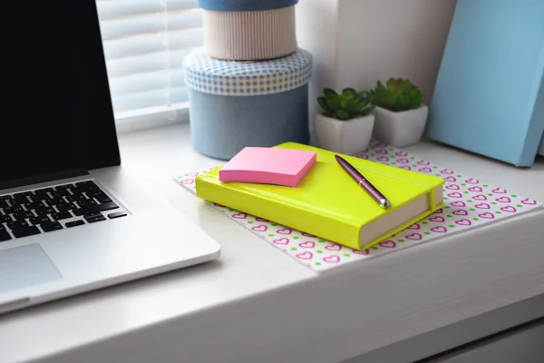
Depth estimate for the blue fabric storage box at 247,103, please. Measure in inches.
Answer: 44.5 in
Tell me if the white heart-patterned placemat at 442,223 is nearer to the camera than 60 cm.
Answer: no
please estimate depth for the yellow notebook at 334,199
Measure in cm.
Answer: 96.9 cm
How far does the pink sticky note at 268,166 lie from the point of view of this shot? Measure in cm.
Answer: 101.2 cm
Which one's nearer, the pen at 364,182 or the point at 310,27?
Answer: the pen at 364,182
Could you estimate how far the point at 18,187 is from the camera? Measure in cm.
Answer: 104.2 cm
